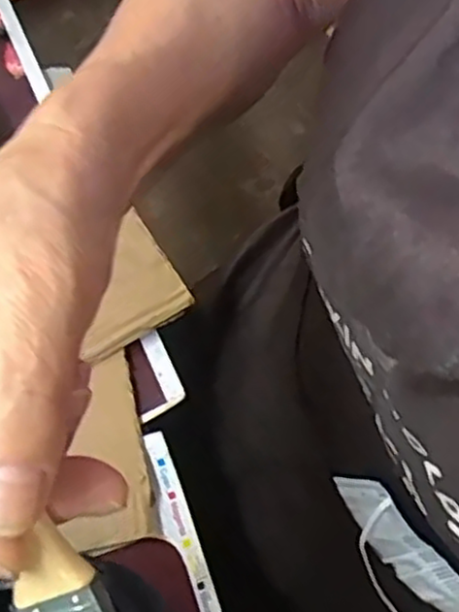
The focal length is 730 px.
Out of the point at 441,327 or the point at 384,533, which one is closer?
the point at 441,327

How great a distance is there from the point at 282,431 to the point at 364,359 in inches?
6.55

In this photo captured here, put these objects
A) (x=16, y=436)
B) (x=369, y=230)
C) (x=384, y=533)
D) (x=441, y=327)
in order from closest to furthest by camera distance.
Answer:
(x=16, y=436) < (x=441, y=327) < (x=369, y=230) < (x=384, y=533)

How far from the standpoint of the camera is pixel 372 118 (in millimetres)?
225

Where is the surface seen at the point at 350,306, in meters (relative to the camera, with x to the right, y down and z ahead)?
(0.039, 0.000, 0.234)

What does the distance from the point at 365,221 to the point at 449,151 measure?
0.104 feet

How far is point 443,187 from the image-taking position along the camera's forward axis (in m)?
0.215

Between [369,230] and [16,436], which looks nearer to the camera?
[16,436]

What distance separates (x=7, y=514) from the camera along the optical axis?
0.156 meters

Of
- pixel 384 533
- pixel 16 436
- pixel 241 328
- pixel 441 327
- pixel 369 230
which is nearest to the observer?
pixel 16 436

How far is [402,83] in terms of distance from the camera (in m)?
0.218

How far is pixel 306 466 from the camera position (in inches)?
15.82

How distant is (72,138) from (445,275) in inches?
4.44

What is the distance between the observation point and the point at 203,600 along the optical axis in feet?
1.261

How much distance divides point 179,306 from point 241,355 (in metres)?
0.057

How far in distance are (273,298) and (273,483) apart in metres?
0.114

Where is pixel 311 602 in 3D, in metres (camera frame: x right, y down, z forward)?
(0.050, 0.184, 0.450)

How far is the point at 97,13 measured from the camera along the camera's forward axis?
161.0 centimetres

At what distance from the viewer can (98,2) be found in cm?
161.6

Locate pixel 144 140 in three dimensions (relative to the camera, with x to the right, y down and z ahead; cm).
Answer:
(-3.0, -5.8, 25.7)

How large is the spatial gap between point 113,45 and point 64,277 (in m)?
0.124

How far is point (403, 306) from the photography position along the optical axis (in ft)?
0.673
